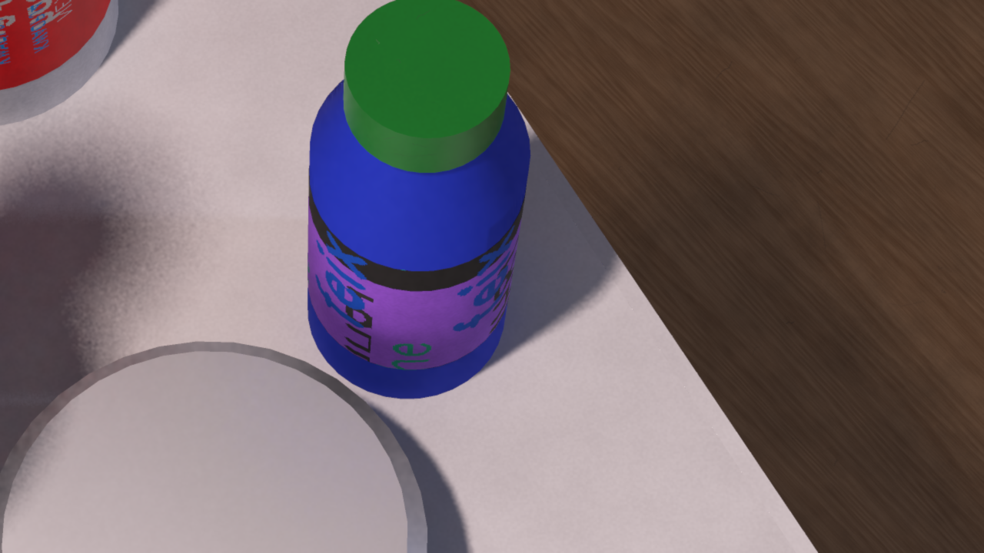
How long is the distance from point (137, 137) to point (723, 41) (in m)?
1.59

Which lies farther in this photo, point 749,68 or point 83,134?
point 749,68

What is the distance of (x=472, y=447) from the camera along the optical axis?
1.923 feet

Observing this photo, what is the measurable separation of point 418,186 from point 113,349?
0.340 ft

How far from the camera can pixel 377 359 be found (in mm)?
574

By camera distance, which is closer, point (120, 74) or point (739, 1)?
point (120, 74)

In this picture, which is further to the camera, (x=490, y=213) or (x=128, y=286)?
(x=128, y=286)

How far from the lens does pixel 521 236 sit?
609 millimetres

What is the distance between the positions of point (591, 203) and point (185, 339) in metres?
1.52

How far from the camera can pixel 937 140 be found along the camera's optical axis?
2151 millimetres

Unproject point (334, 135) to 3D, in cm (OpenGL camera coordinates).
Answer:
(-2.9, 2.6, -52.5)

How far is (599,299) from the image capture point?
0.60m

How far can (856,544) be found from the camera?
2.00 meters

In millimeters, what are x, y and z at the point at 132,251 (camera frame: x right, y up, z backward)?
(-77, 5, -601)

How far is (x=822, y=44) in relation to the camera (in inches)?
85.93

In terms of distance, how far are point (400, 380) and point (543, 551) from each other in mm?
46

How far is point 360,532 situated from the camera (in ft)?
1.77
